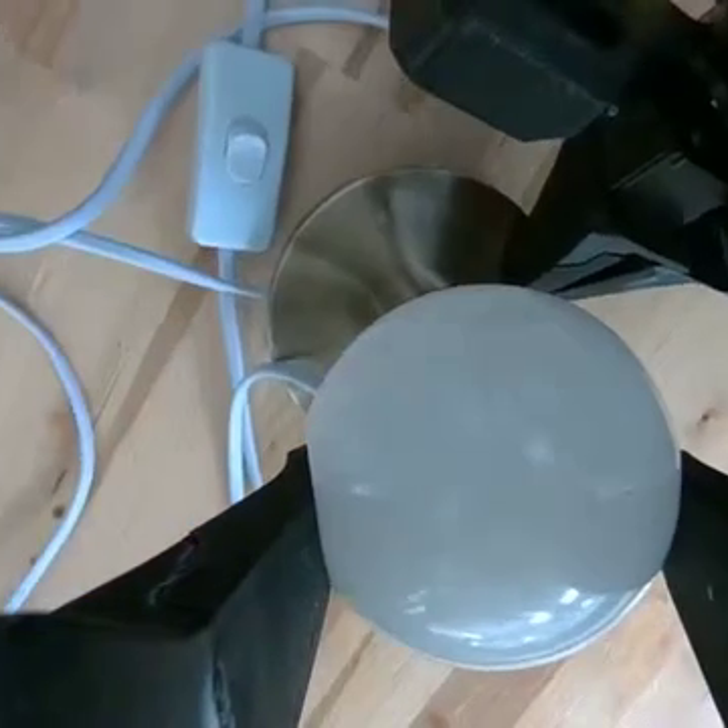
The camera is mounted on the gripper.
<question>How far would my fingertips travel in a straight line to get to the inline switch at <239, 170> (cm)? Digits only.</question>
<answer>15.2</answer>
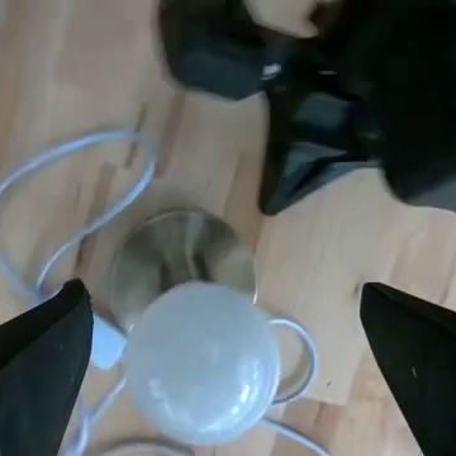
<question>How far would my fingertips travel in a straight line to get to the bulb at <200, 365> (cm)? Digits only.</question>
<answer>4.1</answer>
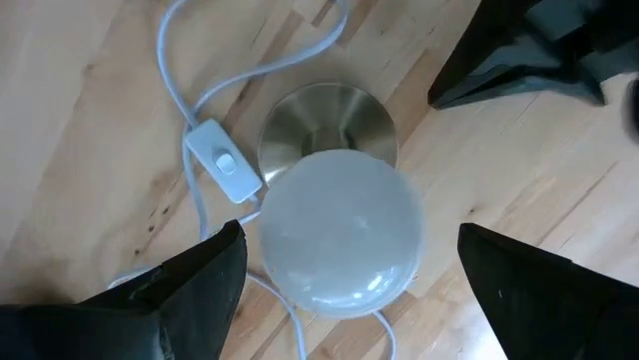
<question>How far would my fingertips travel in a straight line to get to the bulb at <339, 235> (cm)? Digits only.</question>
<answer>1.2</answer>
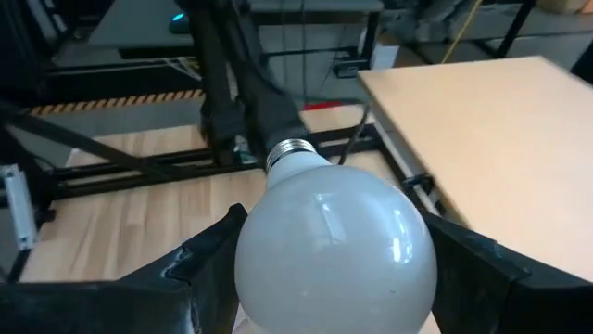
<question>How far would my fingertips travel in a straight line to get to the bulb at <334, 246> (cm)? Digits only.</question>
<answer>3.6</answer>
